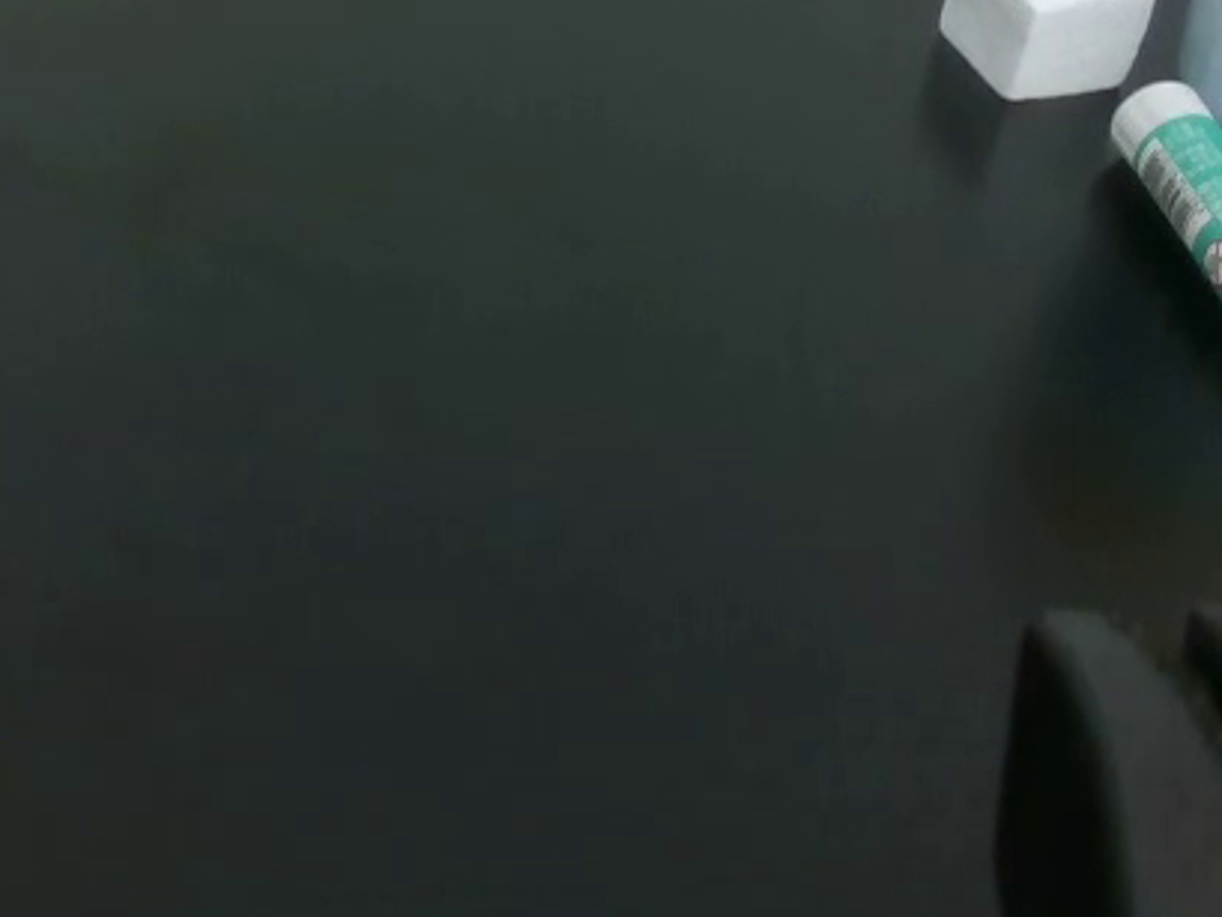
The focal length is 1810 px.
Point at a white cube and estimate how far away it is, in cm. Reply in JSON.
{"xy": [1044, 10], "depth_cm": 43.0}
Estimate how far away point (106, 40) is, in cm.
44.0
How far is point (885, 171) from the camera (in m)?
0.419
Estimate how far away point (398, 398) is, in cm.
35.0
